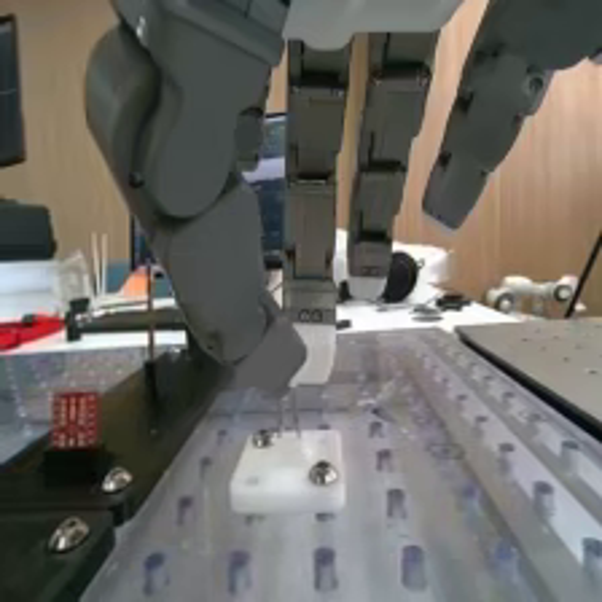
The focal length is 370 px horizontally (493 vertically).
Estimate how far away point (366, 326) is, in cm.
70.2
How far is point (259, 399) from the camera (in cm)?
21.8
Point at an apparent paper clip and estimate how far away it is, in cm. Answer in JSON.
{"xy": [294, 409], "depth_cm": 20.1}
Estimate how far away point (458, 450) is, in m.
0.151
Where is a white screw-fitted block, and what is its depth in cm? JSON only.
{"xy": [280, 490], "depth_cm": 12.3}
